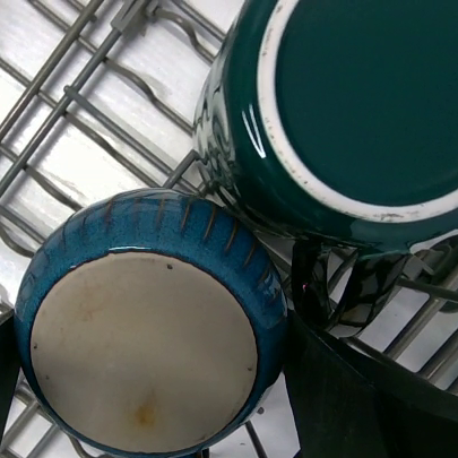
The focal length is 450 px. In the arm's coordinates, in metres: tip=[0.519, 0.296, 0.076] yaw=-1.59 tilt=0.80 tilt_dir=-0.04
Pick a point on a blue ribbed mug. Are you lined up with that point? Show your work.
Blue ribbed mug: at (152, 304)
Spot straight below the gripper: (151, 324)
Offset right in the image ~ 0.001 m
Offset up in the image ~ 0.012 m
Image right, in the arm's axes = (cos(yaw), sin(yaw)) = (cos(-1.59), sin(-1.59)) = (-0.019, -1.000)
Image up, in the arm's axes = (-sin(yaw), cos(yaw)) = (1.000, -0.019)
Move = offset right * image right + offset up * image up = 0.001 * (-0.019, -1.000) + 0.012 * (1.000, -0.019) = (0.012, -0.001) m
Target = tip + move = (0.519, 0.296) + (0.012, -0.001) = (0.531, 0.295) m
Length of the move = sqrt(0.012**2 + (-0.001)**2) = 0.012 m
Lined up (within 0.02 m)? 0.012 < 0.02, so yes
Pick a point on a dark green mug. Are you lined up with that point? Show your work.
Dark green mug: at (357, 127)
Spot straight below the gripper: (151, 324)
Offset right in the image ~ 0.050 m
Offset up in the image ~ 0.055 m
Image right, in the arm's axes = (cos(yaw), sin(yaw)) = (cos(-1.59), sin(-1.59)) = (-0.019, -1.000)
Image up, in the arm's axes = (-sin(yaw), cos(yaw)) = (1.000, -0.019)
Move = offset right * image right + offset up * image up = 0.050 * (-0.019, -1.000) + 0.055 * (1.000, -0.019) = (0.054, -0.051) m
Target = tip + move = (0.519, 0.296) + (0.054, -0.051) = (0.573, 0.245) m
Length of the move = sqrt(0.054**2 + (-0.051)**2) = 0.074 m
Lined up (within 0.02 m)? 0.074 >= 0.02, so no
